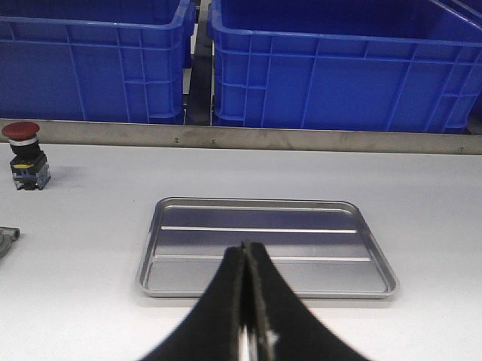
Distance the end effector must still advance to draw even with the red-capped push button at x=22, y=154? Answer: 0.315 m
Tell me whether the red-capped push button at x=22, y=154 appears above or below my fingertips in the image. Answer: above
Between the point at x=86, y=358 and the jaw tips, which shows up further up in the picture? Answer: the jaw tips
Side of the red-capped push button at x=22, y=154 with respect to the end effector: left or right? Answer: left
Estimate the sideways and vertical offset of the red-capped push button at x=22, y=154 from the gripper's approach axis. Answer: 0.256 m to the left, then 0.063 m down
